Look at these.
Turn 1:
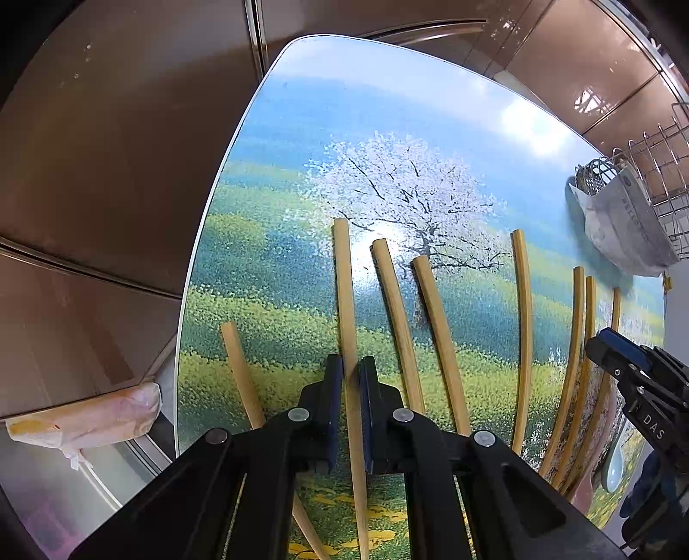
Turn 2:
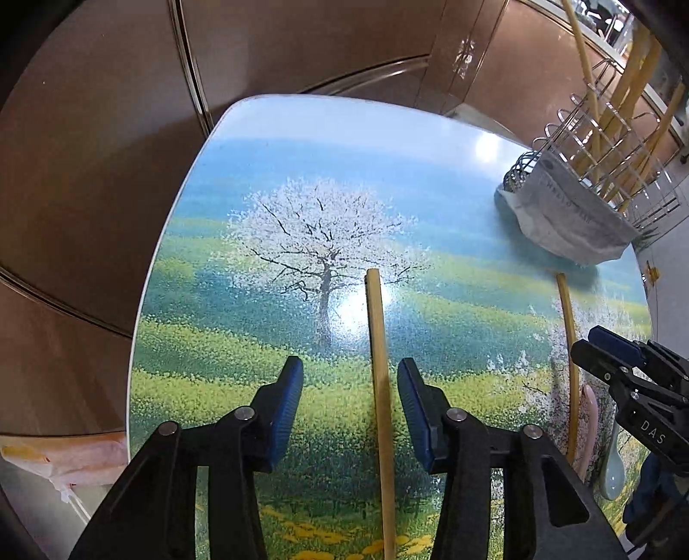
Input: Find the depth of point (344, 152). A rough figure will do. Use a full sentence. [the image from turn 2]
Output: The range from the camera to point (344, 152) is 21 centimeters.
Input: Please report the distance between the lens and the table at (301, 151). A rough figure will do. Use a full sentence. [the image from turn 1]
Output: The camera is separated from the table at (301, 151) by 15 centimeters.
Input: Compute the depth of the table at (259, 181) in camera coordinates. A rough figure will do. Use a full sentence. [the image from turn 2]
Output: The camera depth at the table at (259, 181) is 19 centimeters.
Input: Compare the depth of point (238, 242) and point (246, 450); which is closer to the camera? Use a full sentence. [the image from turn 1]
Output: Depth-wise, of point (238, 242) and point (246, 450), the nearer is point (246, 450).
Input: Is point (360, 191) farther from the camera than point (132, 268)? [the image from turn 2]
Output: no
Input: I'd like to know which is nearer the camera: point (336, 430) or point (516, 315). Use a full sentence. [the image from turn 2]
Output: Of point (336, 430) and point (516, 315), the camera is closer to point (336, 430).
